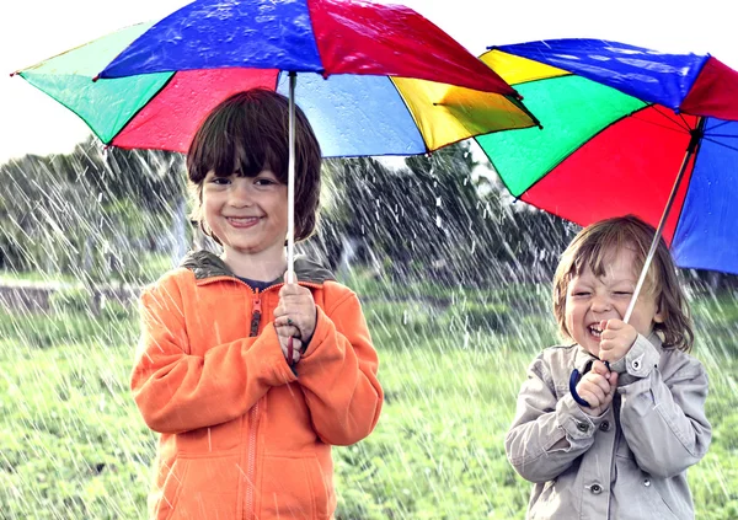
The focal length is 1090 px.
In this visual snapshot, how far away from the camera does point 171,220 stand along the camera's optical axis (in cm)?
2112

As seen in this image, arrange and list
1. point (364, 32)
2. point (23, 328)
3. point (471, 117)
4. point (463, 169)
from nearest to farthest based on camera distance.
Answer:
point (364, 32)
point (471, 117)
point (23, 328)
point (463, 169)

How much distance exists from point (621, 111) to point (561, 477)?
48.7 inches

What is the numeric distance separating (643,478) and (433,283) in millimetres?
13336

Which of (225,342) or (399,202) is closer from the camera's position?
(225,342)

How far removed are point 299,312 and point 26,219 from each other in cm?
1872

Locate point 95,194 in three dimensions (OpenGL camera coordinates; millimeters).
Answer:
(-5103, 1216, -20297)

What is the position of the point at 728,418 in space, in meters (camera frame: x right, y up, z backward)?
(2.81, -1.24, -8.51)

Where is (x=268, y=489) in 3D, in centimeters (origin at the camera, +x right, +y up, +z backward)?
(-27, -62, -293)

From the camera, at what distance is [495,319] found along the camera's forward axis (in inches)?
527

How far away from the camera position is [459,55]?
9.50 ft

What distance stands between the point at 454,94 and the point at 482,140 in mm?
329

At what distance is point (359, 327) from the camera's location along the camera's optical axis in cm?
317

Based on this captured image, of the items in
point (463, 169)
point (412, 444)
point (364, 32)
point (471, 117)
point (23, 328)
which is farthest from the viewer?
point (463, 169)

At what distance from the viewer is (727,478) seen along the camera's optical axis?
6.75 metres

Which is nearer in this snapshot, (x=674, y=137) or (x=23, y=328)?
(x=674, y=137)

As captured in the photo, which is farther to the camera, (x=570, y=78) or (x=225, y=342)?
(x=570, y=78)

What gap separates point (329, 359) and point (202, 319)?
0.39 meters

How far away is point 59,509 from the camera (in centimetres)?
575

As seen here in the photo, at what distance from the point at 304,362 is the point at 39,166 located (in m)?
18.7

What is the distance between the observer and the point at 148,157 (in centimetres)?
1908

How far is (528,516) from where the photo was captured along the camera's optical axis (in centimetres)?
325

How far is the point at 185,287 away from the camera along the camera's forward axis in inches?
122
